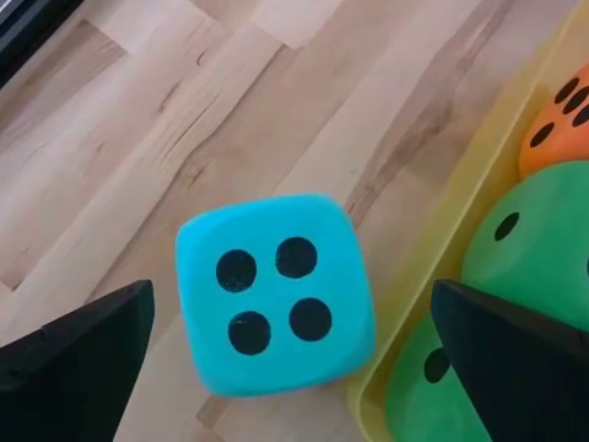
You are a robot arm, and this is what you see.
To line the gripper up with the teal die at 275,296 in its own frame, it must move 2.8 centimeters down.
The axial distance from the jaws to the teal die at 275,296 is 4.6 centimeters.
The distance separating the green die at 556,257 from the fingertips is 12.9 centimeters.
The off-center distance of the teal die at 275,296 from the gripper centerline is 0.3 centimeters left.
